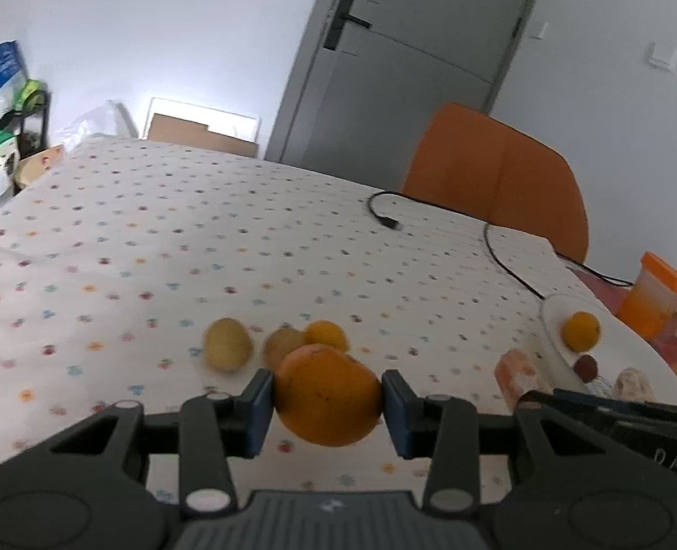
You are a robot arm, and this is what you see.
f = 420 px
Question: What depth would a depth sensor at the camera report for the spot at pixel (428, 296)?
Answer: 35 cm

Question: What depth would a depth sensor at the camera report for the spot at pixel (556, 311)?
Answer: 35 cm

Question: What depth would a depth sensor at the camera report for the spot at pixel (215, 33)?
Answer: 135 cm

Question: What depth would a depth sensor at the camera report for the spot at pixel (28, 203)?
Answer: 26 cm

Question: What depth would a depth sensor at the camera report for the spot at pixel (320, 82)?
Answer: 152 cm

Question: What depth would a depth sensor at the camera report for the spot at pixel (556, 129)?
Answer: 128 cm

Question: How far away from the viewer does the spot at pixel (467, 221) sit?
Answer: 58 cm

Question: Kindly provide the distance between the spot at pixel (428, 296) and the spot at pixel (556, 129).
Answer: 129 cm

